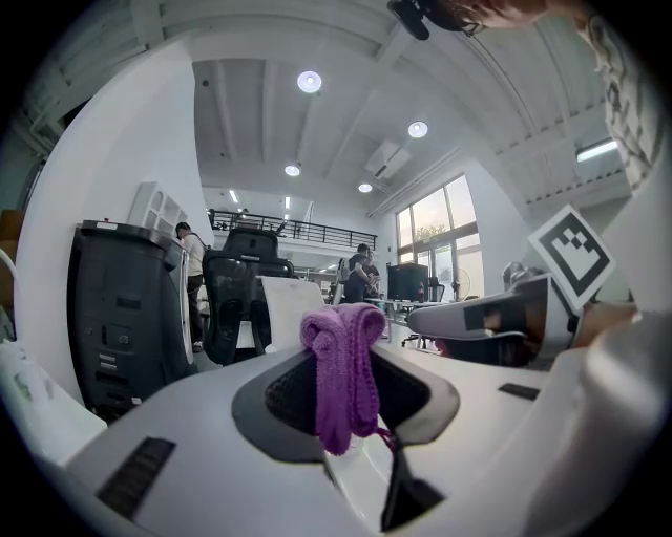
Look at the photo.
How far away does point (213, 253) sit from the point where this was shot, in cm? 70 cm
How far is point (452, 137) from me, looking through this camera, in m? 3.12 m
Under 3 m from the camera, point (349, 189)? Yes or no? no
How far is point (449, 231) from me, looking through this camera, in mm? 4096 mm
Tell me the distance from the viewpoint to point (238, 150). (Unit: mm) 4196 mm
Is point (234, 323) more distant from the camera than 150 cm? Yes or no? no
